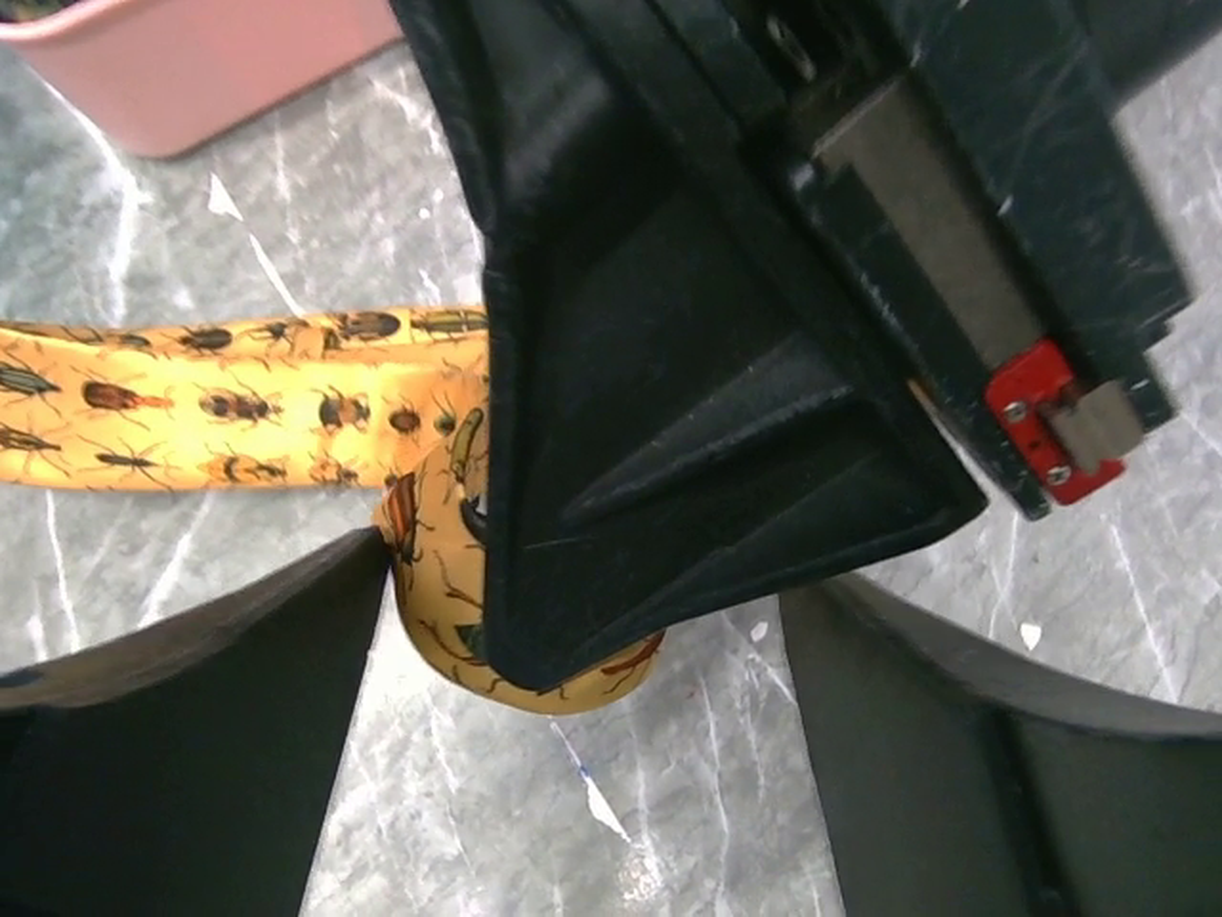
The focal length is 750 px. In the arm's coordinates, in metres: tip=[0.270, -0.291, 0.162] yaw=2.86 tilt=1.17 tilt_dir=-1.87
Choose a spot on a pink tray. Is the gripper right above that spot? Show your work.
Pink tray: at (163, 71)
Where the gripper would land: (578, 552)
Offset right in the picture ≈ -0.167 m
Offset up in the picture ≈ 0.200 m
Picture right, in the arm's axes = (cos(yaw), sin(yaw)) = (cos(2.86), sin(2.86)) = (-0.961, 0.278)
Picture up, in the arm's axes = (-sin(yaw), cos(yaw)) = (-0.278, -0.961)
Move = offset right × picture right + offset up × picture up = -0.167 × (-0.961, 0.278) + 0.200 × (-0.278, -0.961) = (0.105, -0.239) m
New position = tip + move = (0.270, -0.291) + (0.105, -0.239) = (0.375, -0.530) m
Length of the move = √(0.105² + (-0.239)²) = 0.261 m
Lined up (within 0.02 m)? 0.261 ≥ 0.02, so no
